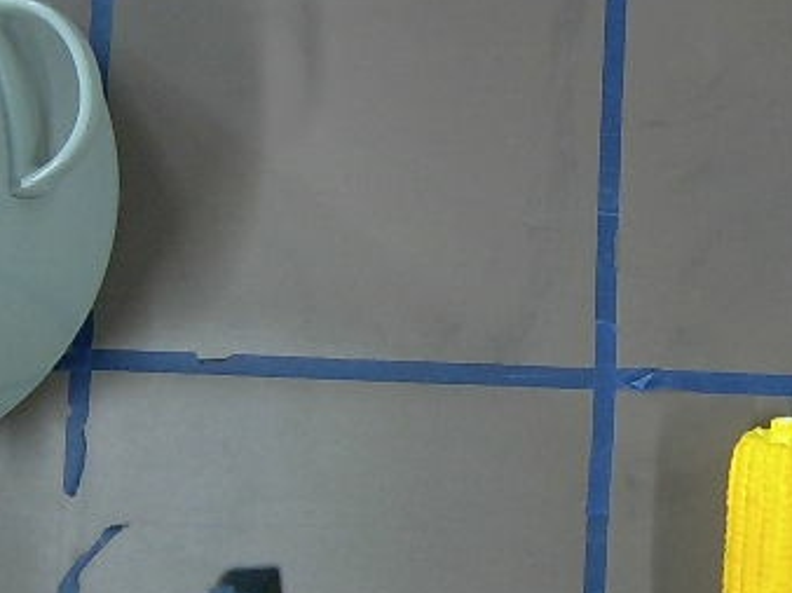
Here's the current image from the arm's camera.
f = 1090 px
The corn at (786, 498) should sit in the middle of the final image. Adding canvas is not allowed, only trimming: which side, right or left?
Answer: left
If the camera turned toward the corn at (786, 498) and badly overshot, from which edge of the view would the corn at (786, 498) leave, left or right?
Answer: left
